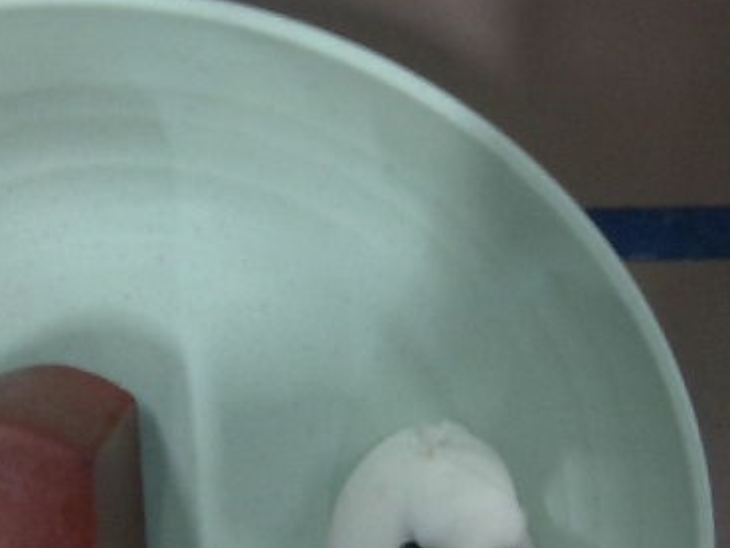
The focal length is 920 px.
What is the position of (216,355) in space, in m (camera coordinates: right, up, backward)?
(-0.026, -0.014, -0.162)

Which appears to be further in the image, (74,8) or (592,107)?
(592,107)

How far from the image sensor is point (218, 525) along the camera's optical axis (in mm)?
169

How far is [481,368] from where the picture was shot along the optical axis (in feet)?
0.531

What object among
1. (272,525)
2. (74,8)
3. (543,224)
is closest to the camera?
(74,8)

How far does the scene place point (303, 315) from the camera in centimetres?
16.1

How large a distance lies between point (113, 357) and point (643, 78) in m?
0.105

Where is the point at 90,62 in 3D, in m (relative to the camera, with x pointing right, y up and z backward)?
(-0.041, 0.031, -0.137)

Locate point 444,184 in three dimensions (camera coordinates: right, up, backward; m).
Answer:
(0.013, 0.014, -0.149)

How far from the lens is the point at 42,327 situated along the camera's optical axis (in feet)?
0.522

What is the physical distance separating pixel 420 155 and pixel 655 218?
4.9 centimetres

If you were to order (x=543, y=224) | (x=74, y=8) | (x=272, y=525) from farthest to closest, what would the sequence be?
(x=272, y=525) > (x=543, y=224) > (x=74, y=8)

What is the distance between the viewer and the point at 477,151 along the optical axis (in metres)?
0.146

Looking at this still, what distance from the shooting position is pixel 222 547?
170 mm

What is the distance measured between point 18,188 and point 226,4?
0.049 metres

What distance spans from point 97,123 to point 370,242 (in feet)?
0.157

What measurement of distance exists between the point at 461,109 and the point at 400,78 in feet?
0.037

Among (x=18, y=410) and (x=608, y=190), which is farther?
(x=608, y=190)

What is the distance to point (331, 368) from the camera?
0.164m

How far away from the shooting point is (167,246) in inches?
6.17

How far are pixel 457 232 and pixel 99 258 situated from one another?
0.061 metres

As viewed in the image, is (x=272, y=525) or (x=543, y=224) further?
(x=272, y=525)

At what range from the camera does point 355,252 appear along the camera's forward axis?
157 millimetres
